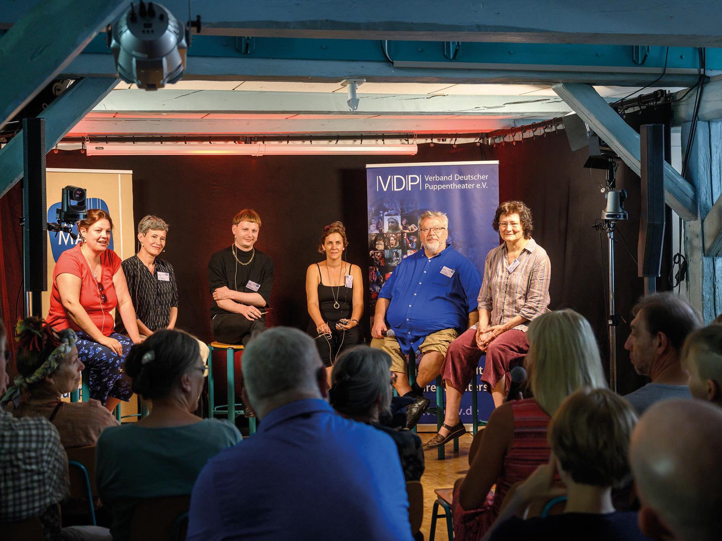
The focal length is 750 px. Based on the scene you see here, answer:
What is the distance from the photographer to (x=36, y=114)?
13.5 feet

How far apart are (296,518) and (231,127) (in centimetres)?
534

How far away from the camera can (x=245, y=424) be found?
616 centimetres

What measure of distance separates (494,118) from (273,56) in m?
2.95

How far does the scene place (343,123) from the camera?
654cm

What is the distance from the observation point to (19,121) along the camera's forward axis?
178 inches

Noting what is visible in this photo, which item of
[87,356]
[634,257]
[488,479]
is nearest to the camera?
[488,479]

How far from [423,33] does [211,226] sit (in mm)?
3825

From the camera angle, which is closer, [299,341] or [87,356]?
[299,341]

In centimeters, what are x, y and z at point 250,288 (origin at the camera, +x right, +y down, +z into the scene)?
(-88, 14, 589)

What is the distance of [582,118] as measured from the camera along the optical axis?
4855mm

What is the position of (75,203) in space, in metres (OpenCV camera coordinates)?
(-1.51, -0.35, 3.92)

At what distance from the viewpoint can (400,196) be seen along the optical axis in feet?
19.7

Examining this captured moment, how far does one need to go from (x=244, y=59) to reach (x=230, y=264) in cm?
213

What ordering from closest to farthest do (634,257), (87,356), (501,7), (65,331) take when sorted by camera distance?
(65,331) → (501,7) → (87,356) → (634,257)

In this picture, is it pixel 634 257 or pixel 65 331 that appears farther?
pixel 634 257

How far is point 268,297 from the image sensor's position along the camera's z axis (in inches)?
233

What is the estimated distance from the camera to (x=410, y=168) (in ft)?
19.7

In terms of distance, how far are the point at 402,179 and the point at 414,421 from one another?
7.24ft

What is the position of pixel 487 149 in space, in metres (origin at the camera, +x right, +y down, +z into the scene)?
(1.16, -1.10, 6.86)

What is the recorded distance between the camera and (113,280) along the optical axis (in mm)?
4975

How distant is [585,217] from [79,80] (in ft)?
12.6

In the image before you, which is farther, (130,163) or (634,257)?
(130,163)
